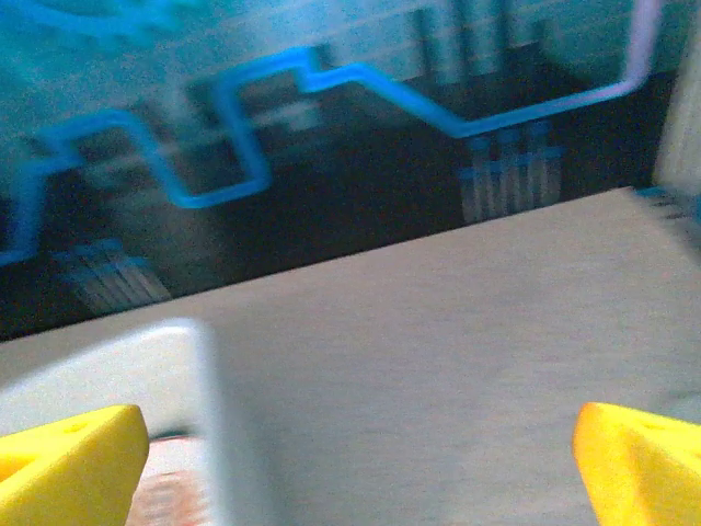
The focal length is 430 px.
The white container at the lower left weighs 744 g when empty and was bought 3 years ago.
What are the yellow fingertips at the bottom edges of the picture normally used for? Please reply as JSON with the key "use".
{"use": "gripping and picking up objects"}

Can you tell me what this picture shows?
A blurry, tilted view of a plain greyish-brown surface with part of a white container at the lower left, yellow gripper fingertips at both bottom corners, and a dark backdrop with a glowing blue zigzag line behind.

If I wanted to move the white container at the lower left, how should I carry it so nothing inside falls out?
Keep it level and upright.

Pixel [124, 247] closer than 120 cm to the lens? Reply YES or NO.
YES

I want to know how far the dark blue back wall at [329, 143] is from the camera. In centimetres, please. Use a full sentence.
Looking through the camera, the dark blue back wall at [329, 143] is about 53.5 cm away.

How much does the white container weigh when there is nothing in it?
The white container weighs 744 g when empty.

